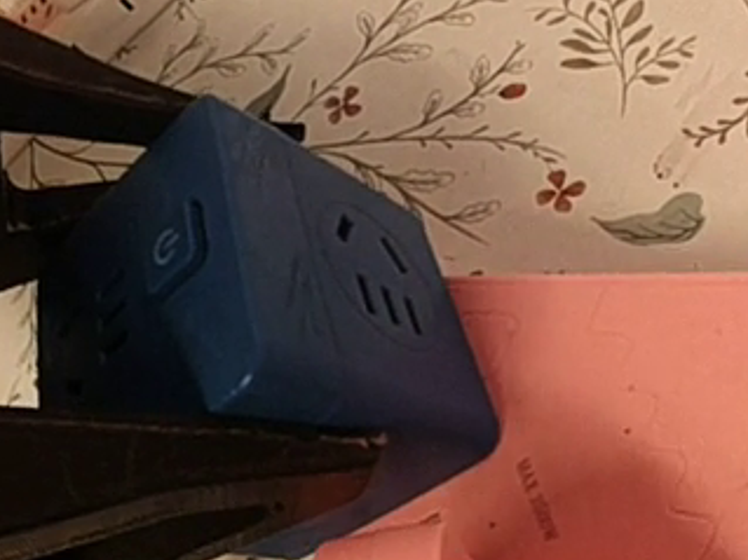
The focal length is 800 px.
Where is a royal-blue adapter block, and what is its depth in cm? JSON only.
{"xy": [245, 284], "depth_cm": 10.6}
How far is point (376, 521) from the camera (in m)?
0.146
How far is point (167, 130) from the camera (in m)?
0.135
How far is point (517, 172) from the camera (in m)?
0.216
